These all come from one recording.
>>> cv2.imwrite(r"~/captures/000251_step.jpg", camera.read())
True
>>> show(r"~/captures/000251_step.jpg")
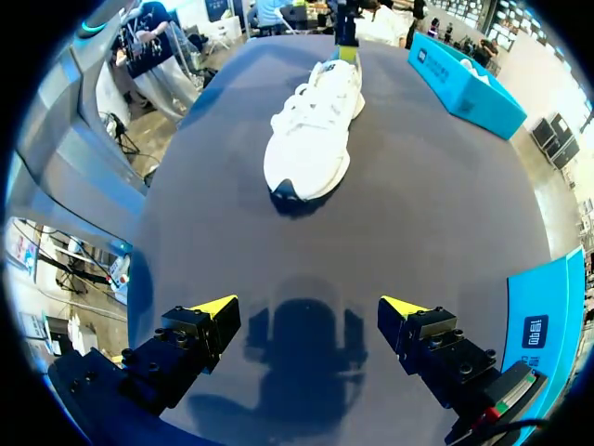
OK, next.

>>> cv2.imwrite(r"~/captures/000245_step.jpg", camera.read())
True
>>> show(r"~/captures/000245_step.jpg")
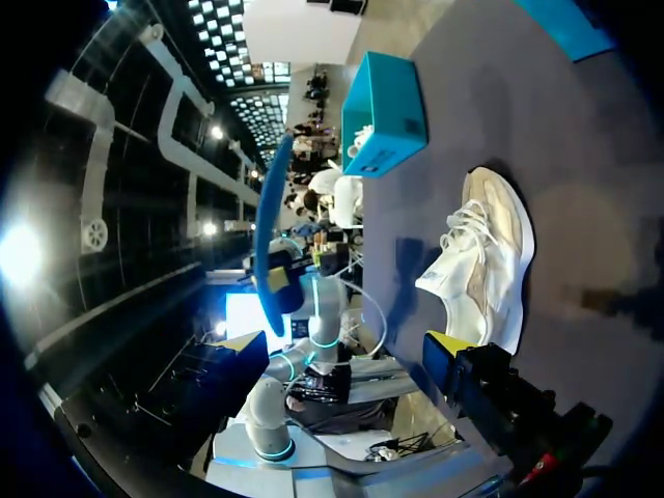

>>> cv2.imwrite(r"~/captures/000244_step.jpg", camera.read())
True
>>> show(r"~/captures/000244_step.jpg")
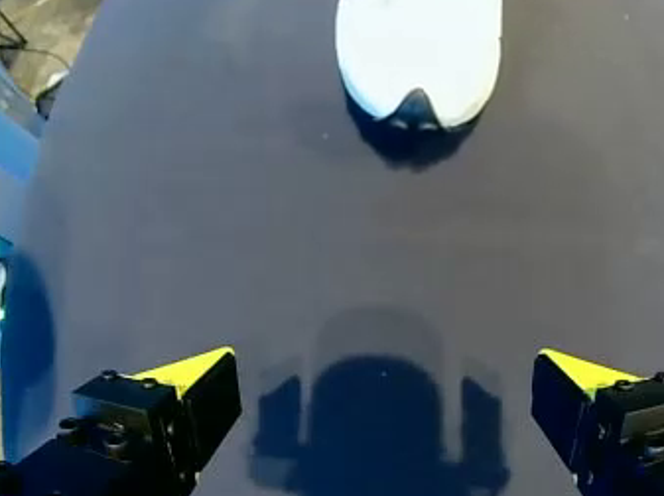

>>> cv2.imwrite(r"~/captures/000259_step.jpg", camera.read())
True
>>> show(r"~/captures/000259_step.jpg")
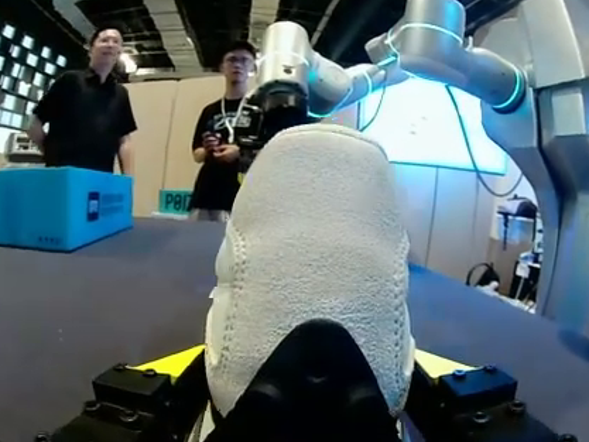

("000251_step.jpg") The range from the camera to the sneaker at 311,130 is 0.200 metres.
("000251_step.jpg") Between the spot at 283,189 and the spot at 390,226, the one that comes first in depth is the spot at 283,189.
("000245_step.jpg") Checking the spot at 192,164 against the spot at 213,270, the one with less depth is the spot at 192,164.
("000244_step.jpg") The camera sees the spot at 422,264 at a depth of 0.221 metres.
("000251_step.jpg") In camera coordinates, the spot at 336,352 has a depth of 0.186 metres.
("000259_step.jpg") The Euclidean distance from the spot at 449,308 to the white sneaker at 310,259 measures 0.297 metres.
